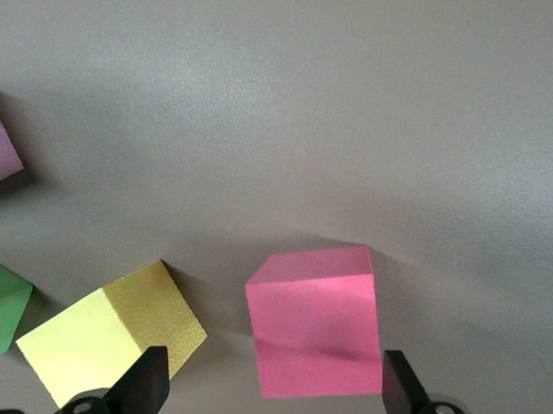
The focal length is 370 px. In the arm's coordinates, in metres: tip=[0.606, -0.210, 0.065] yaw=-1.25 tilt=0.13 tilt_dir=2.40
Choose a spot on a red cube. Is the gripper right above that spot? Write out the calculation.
Red cube: pixel (315, 320)
Going straight down, the gripper lands at: (280, 356)
Error right in the picture ≈ 0.017 m
Error up in the picture ≈ 0.020 m
Picture right, in the arm's axes = (cos(yaw), sin(yaw)) = (cos(-1.25), sin(-1.25)) = (0.315, -0.949)
Picture up, in the arm's axes = (-sin(yaw), cos(yaw)) = (0.949, 0.315)
Move = error right × picture right + error up × picture up = 0.017 × (0.315, -0.949) + 0.020 × (0.949, 0.315) = (0.024, -0.010) m
Goal = tip + move = (0.606, -0.210) + (0.024, -0.010) = (0.630, -0.220) m
Length of the move = √(0.024² + (-0.010)²) = 0.026 m
Lined up (within 0.02 m)? 0.026 ≥ 0.02, so no
